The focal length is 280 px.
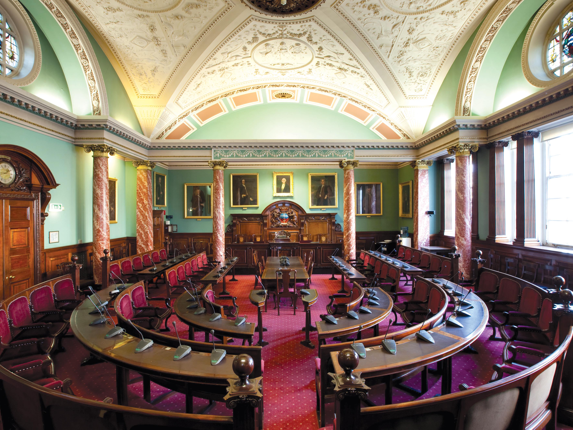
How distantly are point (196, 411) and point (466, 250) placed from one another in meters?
9.11

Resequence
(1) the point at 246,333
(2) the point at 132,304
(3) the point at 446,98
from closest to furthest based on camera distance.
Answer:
(1) the point at 246,333, (2) the point at 132,304, (3) the point at 446,98

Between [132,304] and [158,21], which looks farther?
[158,21]

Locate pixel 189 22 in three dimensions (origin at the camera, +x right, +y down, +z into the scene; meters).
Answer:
(-2.78, -5.54, 8.21)

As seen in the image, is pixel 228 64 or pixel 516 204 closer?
pixel 516 204

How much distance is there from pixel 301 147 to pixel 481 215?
23.4 ft

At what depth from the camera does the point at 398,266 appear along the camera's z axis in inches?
304

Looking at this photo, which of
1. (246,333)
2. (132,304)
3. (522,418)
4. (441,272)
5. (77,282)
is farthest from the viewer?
(441,272)

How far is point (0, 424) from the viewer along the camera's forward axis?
232 centimetres

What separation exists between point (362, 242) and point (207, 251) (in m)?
8.38

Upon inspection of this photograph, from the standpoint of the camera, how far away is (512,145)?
9135 mm

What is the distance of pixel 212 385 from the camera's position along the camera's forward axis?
9.14 feet

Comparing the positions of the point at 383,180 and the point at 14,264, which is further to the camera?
the point at 383,180

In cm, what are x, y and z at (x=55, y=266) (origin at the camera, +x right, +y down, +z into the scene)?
(-660, 147, 823)

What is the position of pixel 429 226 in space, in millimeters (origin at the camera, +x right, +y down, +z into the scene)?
(6546, 522, 12843)

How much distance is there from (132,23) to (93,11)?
36.4 inches

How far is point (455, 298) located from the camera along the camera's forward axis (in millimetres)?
4732

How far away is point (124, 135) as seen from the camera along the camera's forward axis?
9.79 metres

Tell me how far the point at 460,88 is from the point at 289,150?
6.42 meters

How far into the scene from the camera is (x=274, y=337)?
18.3ft

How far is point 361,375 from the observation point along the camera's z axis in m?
2.61

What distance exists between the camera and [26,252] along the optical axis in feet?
24.3

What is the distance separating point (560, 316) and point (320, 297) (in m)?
6.05
